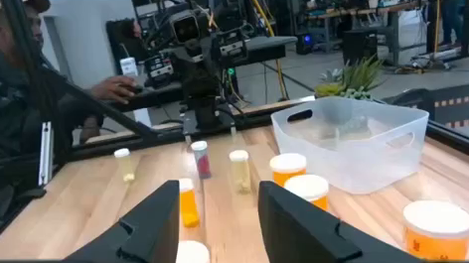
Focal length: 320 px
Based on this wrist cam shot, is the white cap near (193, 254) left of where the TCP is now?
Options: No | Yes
Yes
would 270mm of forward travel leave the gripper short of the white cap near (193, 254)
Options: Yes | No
No
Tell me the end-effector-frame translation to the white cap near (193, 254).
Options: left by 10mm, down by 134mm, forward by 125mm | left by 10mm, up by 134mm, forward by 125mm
left by 10mm, down by 134mm, forward by 125mm
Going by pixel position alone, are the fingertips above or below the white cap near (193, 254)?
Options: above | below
above
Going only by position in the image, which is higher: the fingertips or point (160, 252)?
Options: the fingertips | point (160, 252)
the fingertips
